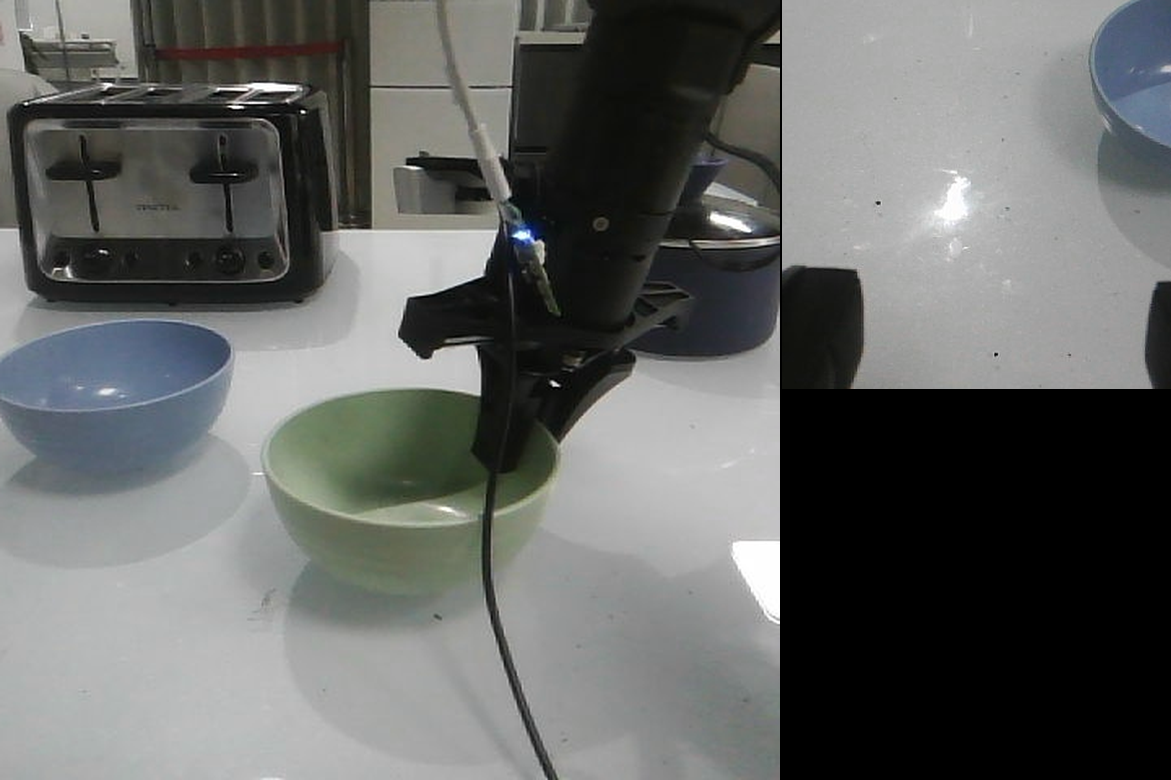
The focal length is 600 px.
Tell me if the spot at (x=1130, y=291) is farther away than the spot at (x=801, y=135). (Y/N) N
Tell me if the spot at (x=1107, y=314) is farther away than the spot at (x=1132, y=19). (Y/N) N
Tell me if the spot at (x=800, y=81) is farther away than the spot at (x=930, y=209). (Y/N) Y
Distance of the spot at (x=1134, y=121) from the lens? The camera is separated from the spot at (x=1134, y=121) by 39.3cm.
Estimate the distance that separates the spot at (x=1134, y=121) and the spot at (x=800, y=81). distance from the spot at (x=1134, y=121) to the spot at (x=800, y=81) is roughly 23.1cm
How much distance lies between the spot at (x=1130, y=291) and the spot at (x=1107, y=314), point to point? The vector from the spot at (x=1130, y=291) to the spot at (x=1107, y=314) has a length of 1.9cm.
